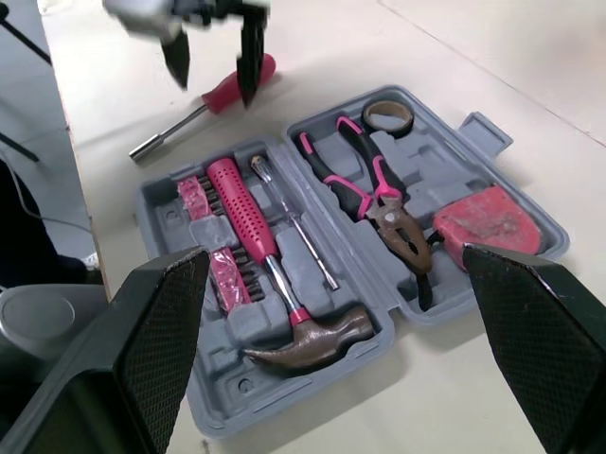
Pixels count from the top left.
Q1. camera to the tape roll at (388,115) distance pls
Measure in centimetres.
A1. Its depth is about 32.4 centimetres.

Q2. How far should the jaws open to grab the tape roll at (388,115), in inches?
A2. About 1.7 inches, judging by the image.

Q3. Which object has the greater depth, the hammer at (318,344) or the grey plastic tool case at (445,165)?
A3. That's the grey plastic tool case.

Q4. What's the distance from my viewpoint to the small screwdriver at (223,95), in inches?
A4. Around 14.1 inches.

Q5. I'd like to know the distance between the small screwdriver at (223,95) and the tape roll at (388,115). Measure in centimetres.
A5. I get 15.9 centimetres.

